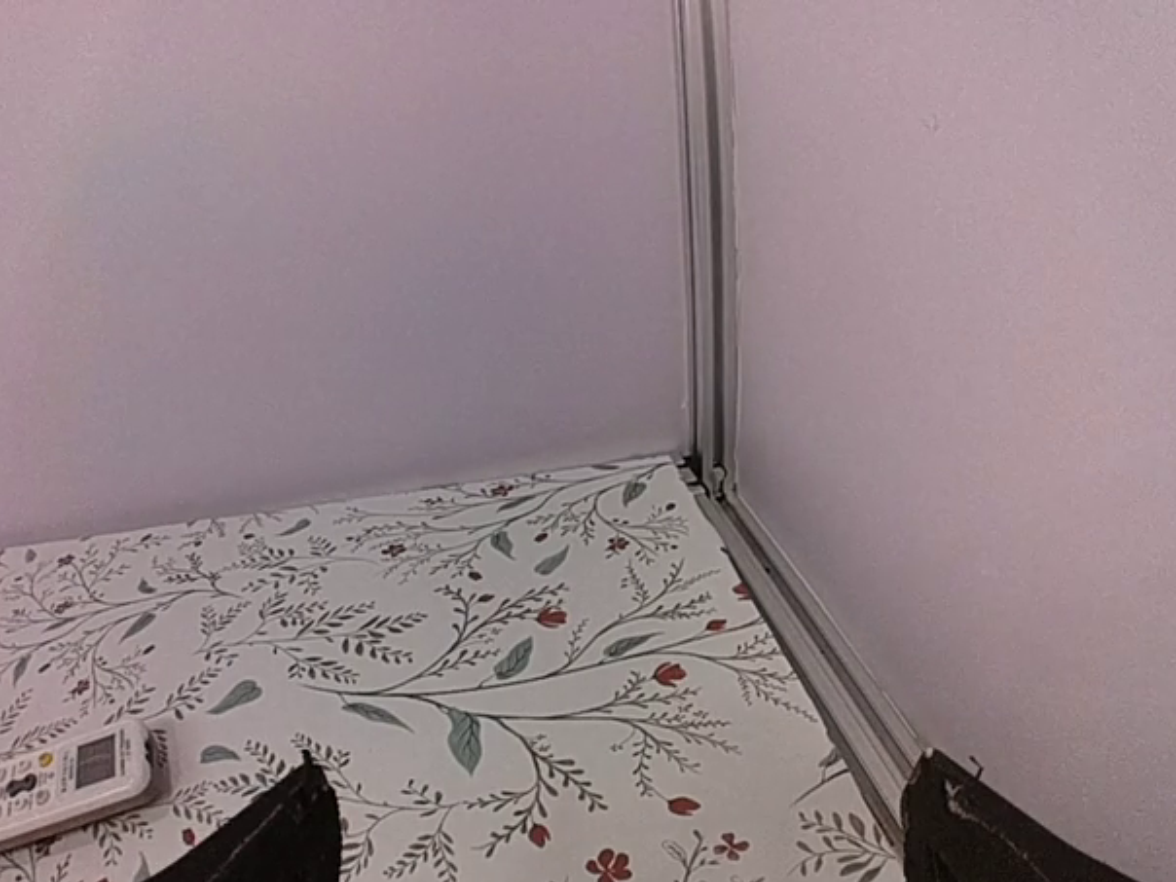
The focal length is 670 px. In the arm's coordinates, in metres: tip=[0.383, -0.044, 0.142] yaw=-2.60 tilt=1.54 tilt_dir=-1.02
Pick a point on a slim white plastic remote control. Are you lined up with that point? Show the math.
Slim white plastic remote control: at (86, 779)
Spot straight below the gripper: below the image
Error right in the image ≈ -0.246 m
Error up in the image ≈ 0.063 m
Image right, in the arm's axes = (cos(yaw), sin(yaw)) = (cos(-2.60), sin(-2.60)) = (-0.857, -0.516)
Image up, in the arm's axes = (-sin(yaw), cos(yaw)) = (0.516, -0.857)
Move = error right × image right + error up × image up = -0.246 × (-0.857, -0.516) + 0.063 × (0.516, -0.857) = (0.243, 0.073) m
Goal = tip + move = (0.383, -0.044) + (0.243, 0.073) = (0.626, 0.029) m
Length of the move = √(0.243² + 0.073²) = 0.254 m
Lined up (within 0.02 m)? 0.254 ≥ 0.02, so no
